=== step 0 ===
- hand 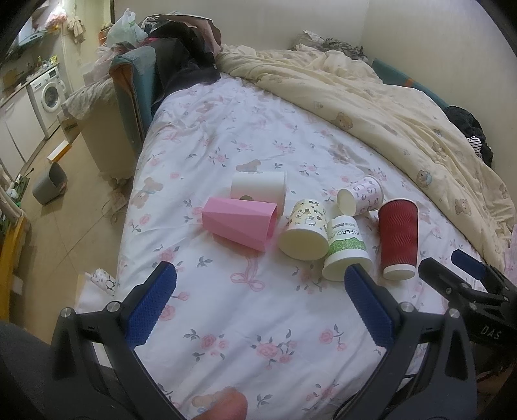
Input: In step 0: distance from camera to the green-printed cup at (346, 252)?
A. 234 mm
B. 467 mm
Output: A. 234 mm
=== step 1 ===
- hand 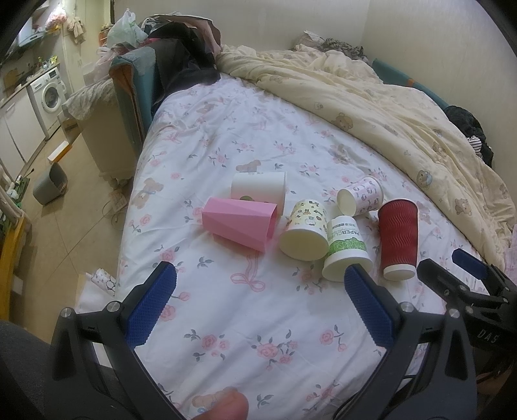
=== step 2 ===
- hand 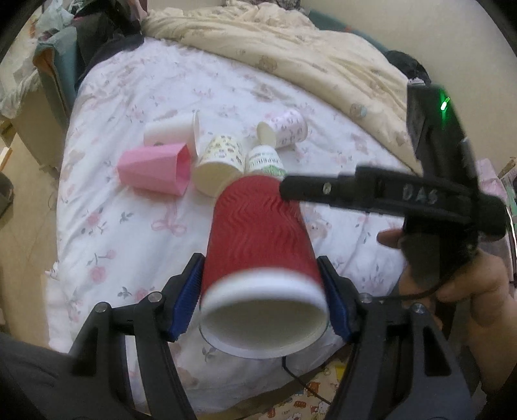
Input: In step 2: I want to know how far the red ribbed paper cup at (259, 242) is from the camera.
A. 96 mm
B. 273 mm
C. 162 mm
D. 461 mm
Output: A. 96 mm
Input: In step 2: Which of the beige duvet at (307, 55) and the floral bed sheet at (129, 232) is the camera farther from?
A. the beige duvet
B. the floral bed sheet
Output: A. the beige duvet
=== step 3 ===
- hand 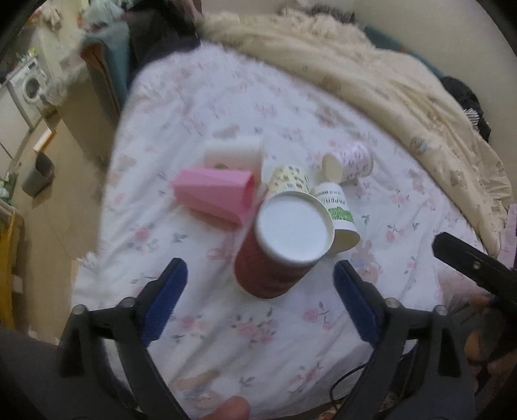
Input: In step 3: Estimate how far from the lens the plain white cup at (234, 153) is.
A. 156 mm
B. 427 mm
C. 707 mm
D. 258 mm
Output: D. 258 mm
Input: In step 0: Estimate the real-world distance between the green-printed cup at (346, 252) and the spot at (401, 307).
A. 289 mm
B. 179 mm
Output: B. 179 mm
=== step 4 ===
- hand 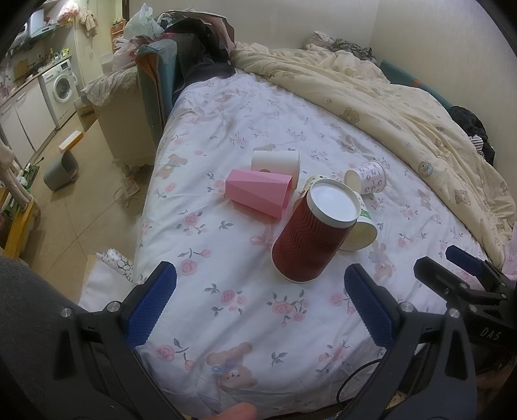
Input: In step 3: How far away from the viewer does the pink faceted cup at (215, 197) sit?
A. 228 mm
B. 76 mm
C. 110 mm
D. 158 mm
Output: A. 228 mm
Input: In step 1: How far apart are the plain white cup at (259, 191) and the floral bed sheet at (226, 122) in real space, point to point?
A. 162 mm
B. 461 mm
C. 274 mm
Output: C. 274 mm
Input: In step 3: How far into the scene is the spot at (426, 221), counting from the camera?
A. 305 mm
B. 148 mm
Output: A. 305 mm
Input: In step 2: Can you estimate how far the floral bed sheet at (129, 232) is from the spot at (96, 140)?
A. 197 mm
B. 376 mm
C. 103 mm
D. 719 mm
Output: A. 197 mm
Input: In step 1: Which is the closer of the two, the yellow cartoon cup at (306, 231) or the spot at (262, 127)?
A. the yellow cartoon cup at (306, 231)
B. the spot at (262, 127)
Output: A. the yellow cartoon cup at (306, 231)
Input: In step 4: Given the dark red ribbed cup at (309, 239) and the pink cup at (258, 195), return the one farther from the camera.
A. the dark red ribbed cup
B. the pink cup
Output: B. the pink cup
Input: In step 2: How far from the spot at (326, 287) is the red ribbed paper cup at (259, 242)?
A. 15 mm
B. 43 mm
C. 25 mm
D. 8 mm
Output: B. 43 mm
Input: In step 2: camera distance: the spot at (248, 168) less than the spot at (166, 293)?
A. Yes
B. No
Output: B. No
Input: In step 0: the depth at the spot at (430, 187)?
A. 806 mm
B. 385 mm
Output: B. 385 mm
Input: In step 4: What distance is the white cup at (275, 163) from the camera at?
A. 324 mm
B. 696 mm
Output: A. 324 mm
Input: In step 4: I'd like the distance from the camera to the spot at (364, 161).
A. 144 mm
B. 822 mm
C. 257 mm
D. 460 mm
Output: D. 460 mm
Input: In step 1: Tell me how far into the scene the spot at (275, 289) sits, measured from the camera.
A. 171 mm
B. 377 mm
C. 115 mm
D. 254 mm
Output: D. 254 mm
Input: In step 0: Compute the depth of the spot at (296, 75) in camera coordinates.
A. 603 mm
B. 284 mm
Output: A. 603 mm
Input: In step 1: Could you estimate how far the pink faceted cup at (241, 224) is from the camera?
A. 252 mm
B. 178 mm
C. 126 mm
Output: A. 252 mm
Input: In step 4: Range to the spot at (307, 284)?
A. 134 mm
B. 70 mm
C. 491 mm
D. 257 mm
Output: D. 257 mm
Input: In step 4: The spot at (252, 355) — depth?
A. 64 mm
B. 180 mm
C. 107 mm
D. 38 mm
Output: B. 180 mm
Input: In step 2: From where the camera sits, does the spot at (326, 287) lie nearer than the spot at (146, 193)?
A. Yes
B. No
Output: A. Yes
